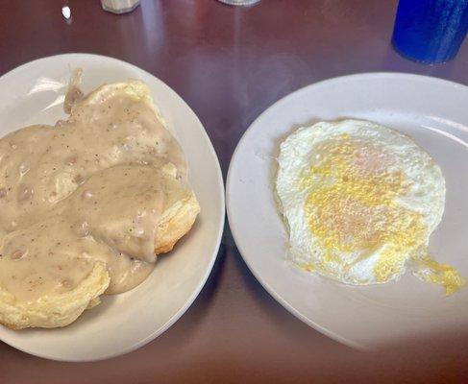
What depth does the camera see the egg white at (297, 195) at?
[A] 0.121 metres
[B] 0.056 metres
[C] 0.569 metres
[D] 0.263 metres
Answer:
C
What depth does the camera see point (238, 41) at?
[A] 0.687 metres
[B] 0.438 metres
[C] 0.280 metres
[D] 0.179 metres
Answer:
A
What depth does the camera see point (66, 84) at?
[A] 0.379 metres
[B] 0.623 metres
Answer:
B
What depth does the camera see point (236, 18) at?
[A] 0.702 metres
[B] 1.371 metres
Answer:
A
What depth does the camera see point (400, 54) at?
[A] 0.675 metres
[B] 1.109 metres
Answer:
A
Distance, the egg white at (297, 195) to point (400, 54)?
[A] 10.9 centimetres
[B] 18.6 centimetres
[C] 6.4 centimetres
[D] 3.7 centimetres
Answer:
B
